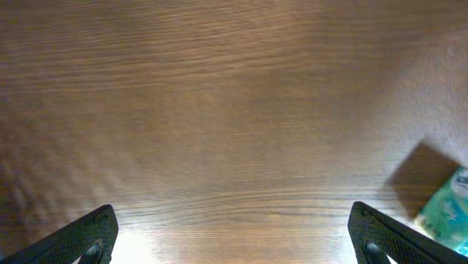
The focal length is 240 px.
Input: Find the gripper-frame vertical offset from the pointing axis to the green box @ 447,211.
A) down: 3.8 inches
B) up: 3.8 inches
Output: A
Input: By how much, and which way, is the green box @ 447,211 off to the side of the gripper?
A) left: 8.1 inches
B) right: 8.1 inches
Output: B
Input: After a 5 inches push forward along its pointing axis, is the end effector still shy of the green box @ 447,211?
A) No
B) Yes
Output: A
